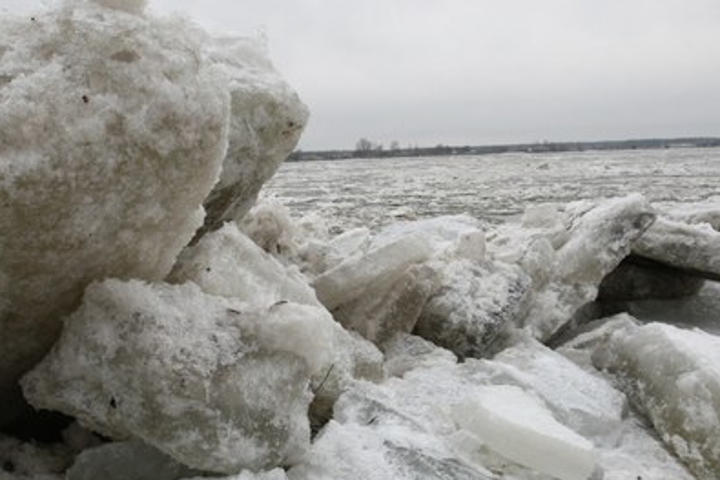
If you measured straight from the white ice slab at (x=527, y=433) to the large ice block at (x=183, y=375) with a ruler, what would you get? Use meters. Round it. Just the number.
1.1

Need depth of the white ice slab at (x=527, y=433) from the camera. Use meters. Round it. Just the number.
2.7

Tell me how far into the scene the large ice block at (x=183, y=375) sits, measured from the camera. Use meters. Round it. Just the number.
2.2

